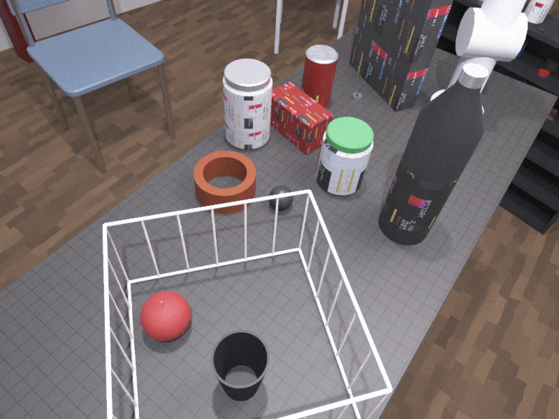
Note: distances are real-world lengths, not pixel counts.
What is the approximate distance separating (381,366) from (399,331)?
0.200 meters

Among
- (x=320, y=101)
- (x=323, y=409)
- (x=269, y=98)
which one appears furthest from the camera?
(x=320, y=101)

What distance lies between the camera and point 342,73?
1047 mm

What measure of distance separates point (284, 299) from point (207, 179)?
0.886ft

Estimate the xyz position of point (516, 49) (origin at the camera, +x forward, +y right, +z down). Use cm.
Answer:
(78.9, 42.9, -29.1)

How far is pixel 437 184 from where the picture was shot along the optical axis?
0.619 m

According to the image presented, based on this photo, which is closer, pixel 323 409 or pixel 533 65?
pixel 323 409

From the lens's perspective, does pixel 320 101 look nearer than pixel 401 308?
No

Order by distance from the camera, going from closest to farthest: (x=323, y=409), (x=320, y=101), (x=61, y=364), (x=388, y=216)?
(x=323, y=409)
(x=61, y=364)
(x=388, y=216)
(x=320, y=101)

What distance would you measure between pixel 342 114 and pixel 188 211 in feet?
1.653

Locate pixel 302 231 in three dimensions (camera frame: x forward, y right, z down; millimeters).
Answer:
(676, 35, 34)

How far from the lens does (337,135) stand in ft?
2.371

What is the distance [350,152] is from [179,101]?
1.872 metres

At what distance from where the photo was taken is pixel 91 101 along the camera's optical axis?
2348mm

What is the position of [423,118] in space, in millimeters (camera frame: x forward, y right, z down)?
(579, 191, -121)

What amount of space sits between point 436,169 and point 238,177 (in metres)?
0.360

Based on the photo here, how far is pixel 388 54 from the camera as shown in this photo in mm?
928

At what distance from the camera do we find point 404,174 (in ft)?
2.113

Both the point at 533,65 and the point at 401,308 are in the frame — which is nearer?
the point at 401,308

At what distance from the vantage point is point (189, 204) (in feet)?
2.516

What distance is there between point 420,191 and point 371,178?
201 mm

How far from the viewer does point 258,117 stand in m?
0.800

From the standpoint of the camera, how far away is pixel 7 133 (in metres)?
2.158
